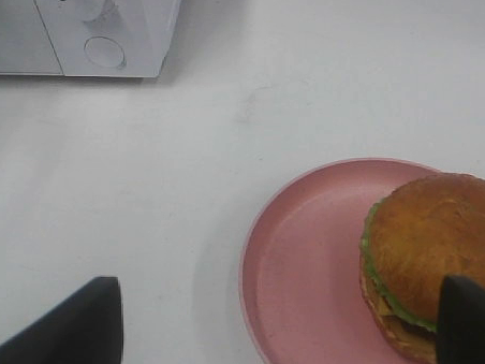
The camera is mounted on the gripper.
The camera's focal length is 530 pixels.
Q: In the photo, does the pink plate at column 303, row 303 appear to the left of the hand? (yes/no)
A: no
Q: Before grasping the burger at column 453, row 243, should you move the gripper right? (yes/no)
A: yes
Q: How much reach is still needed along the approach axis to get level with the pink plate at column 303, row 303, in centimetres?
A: 21.8 centimetres along the approach axis.
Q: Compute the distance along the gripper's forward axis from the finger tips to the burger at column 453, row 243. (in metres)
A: Close to 0.166 metres.
